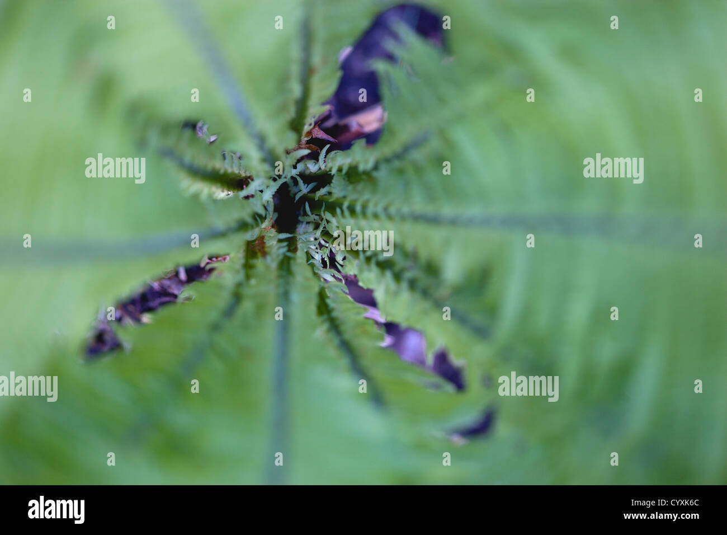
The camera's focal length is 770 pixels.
How far from the spot at (529, 228) is the dead brown leaf fragment at (147, 303)?
236mm

What margin of depth does the dead brown leaf fragment at (147, 303) have over the spot at (122, 436)?
136mm

Straight-line distance, the spot at (48, 204) to the spot at (543, 324)?
220mm

What's the depth to the spot at (48, 204)?
319mm

From the camera, how far is the spot at (529, 228)?
345mm

what depth is the spot at (543, 324) at
350mm

